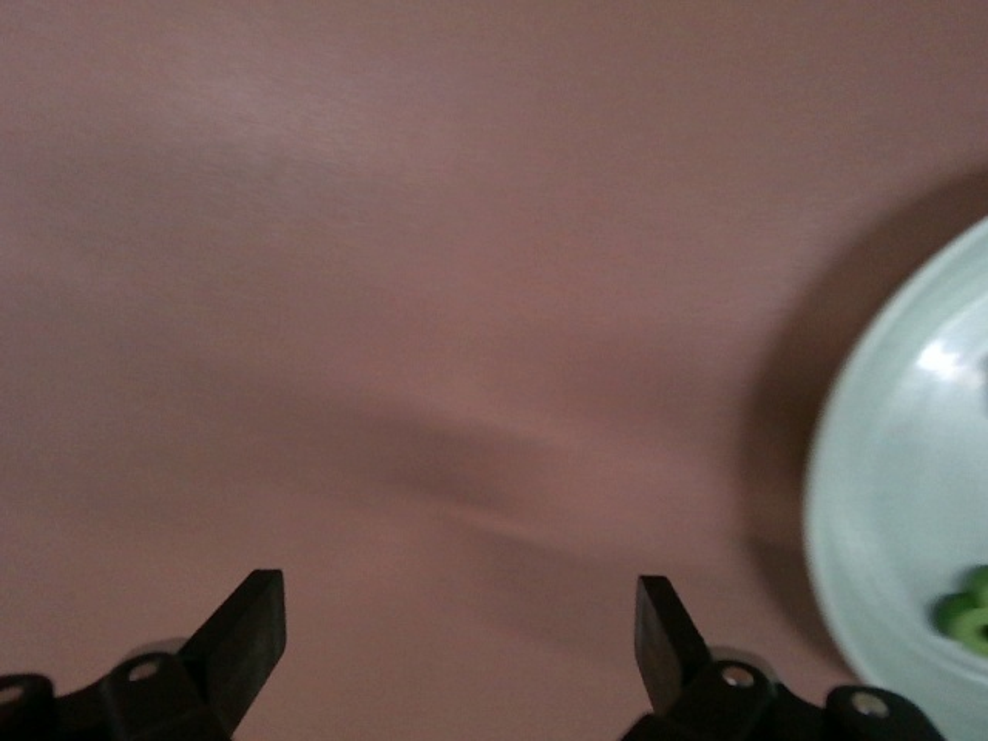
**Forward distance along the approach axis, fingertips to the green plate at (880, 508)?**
Around 0.038 m to go.

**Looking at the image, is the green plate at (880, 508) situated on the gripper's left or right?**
That's right.

